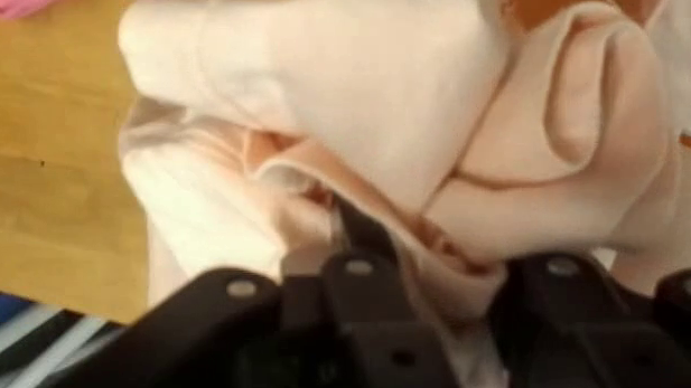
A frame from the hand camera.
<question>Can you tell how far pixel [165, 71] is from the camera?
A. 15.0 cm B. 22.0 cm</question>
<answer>A</answer>
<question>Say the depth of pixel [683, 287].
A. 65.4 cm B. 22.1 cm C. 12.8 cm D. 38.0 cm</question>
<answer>C</answer>
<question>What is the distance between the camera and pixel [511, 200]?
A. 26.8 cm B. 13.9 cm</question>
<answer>B</answer>
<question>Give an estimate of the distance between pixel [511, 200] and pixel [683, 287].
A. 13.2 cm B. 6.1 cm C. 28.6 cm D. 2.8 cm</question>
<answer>D</answer>
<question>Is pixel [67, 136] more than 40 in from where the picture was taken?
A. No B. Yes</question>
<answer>A</answer>
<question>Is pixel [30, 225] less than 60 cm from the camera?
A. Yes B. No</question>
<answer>B</answer>
